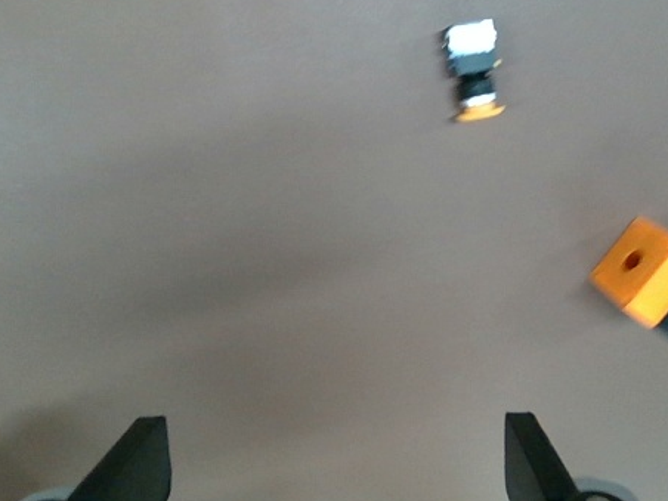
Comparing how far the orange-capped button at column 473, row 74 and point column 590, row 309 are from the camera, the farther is point column 590, row 309.
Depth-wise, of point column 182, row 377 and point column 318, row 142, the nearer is point column 318, row 142.
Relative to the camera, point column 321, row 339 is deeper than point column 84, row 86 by 0.08 m.
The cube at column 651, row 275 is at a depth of 0.46 m.
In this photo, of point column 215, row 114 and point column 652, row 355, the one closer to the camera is point column 215, row 114.
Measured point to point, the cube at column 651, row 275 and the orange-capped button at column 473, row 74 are 0.22 m apart.
